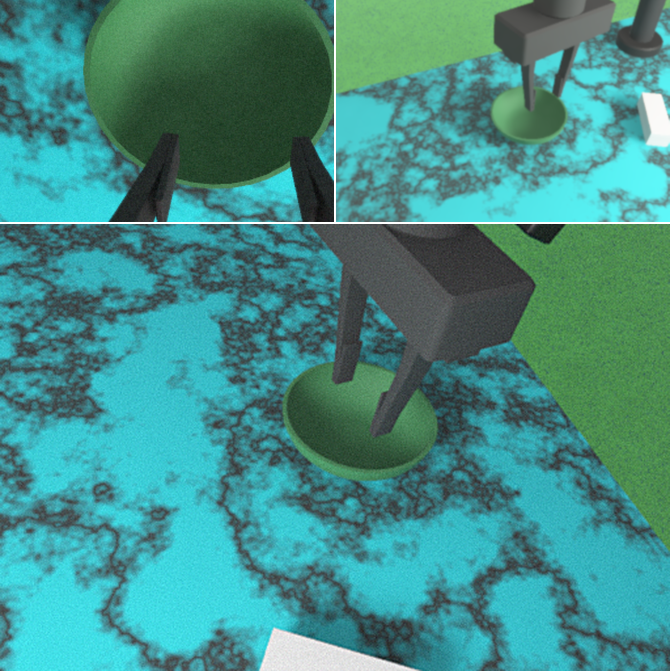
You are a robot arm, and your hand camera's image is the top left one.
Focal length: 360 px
- the bowl @ <212, 71> L/R of the gripper: left
- fingers-to-bowl @ <212, 71> vertical offset, tool frame (mm; count up as positive): 10
